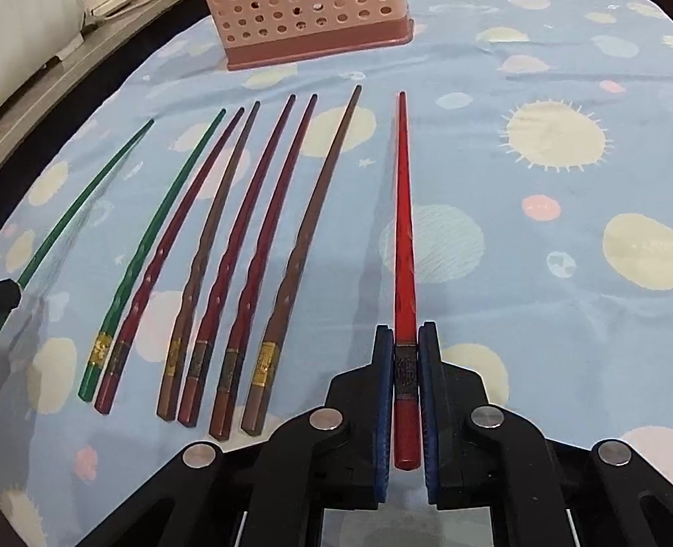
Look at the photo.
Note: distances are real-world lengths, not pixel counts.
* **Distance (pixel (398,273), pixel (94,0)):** 80 centimeters.
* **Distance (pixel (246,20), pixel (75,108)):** 29 centimeters.
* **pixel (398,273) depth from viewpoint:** 15 centimeters.
